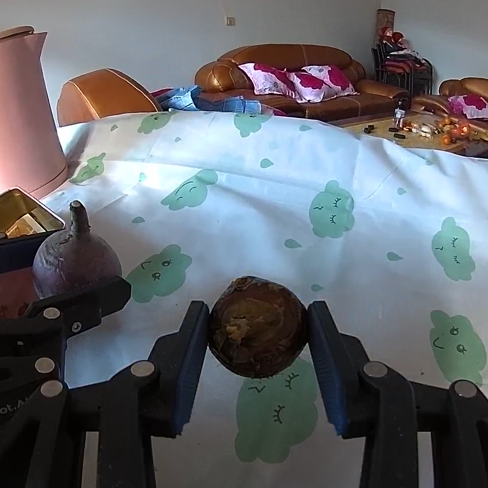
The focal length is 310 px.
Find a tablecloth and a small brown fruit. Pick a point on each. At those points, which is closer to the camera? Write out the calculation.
Tablecloth: at (303, 195), depth ≈ 30.1 cm
Small brown fruit: at (257, 326), depth ≈ 10.4 cm
Comparison: 10.4 < 30.1
Answer: small brown fruit
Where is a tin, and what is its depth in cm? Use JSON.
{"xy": [14, 210], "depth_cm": 26.5}
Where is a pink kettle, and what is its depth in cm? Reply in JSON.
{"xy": [4, 113], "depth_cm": 26.2}
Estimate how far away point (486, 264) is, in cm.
22.3
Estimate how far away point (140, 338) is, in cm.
17.6
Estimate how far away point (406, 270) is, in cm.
22.3
